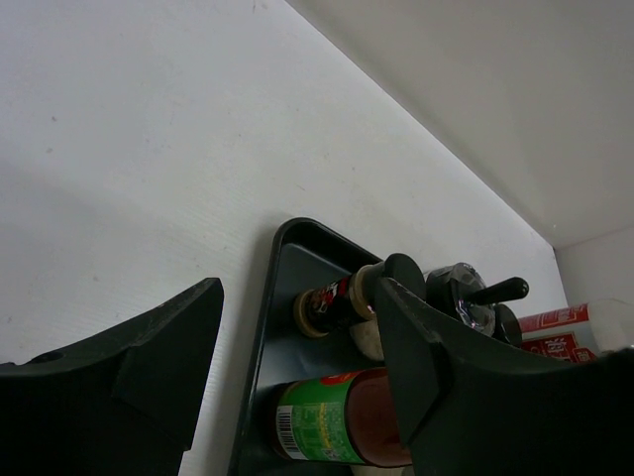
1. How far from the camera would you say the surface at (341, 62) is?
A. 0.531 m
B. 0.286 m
A. 0.531 m
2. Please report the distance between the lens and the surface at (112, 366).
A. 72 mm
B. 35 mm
A. 72 mm
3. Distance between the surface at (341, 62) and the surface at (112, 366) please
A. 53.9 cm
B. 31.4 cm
A. 53.9 cm
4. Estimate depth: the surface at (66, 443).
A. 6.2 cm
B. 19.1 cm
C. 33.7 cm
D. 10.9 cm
A. 6.2 cm
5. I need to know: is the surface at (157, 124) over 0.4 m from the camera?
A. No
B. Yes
A. No
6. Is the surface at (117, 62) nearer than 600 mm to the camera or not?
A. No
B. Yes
B. Yes
